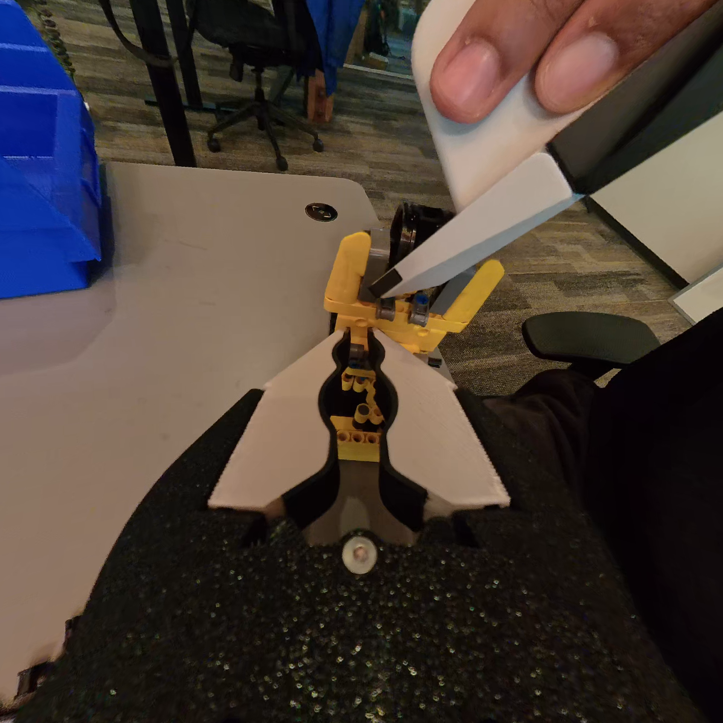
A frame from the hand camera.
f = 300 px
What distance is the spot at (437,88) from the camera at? 0.07 m
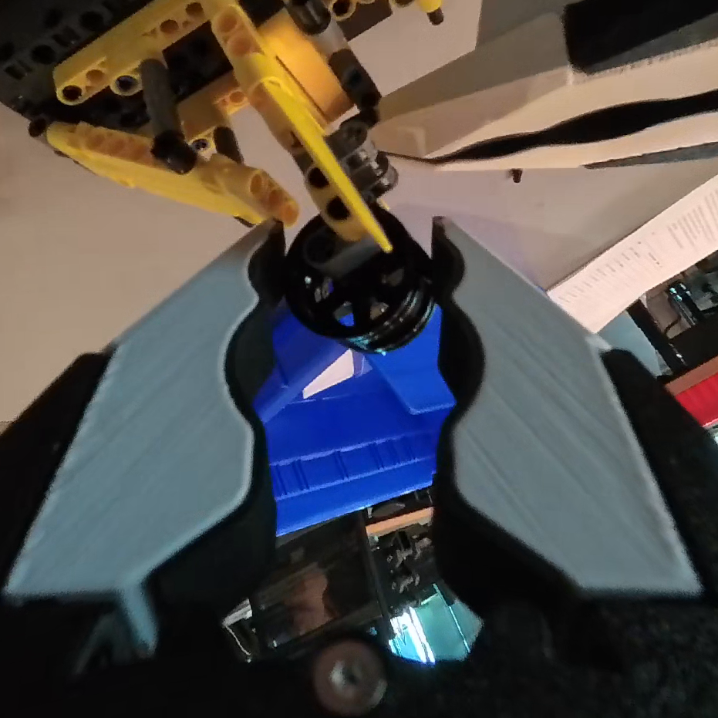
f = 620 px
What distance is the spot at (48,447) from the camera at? 0.08 m
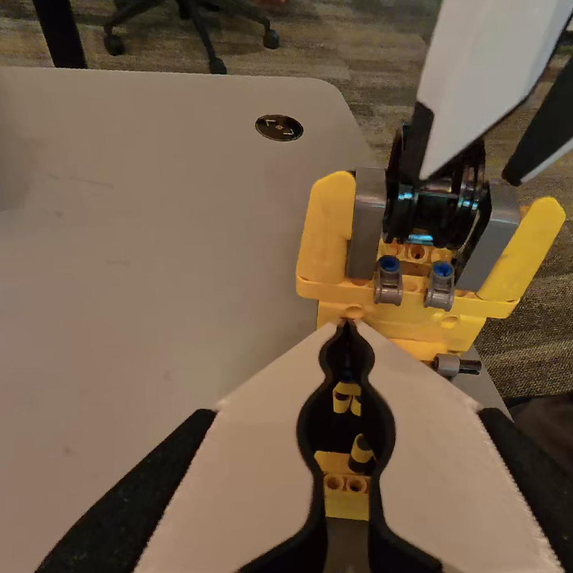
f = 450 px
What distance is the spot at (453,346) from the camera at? 0.14 m
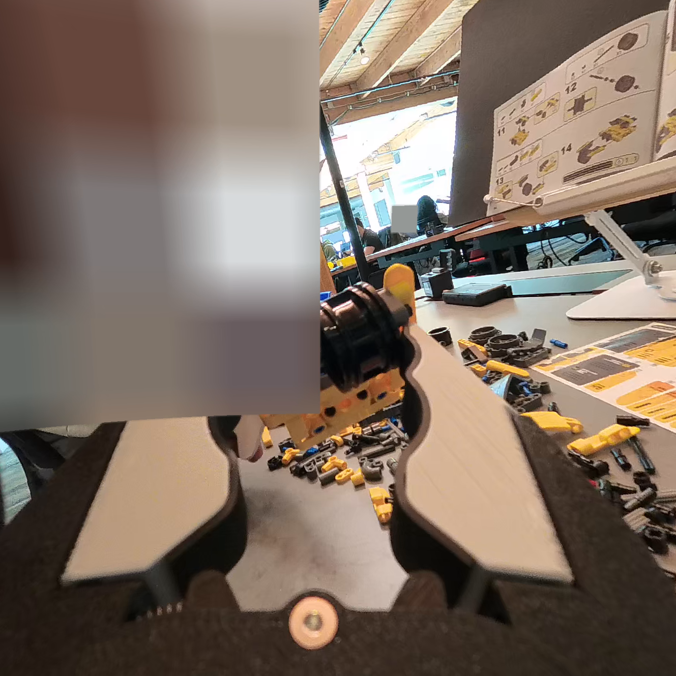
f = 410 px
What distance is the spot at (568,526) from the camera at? 0.07 m
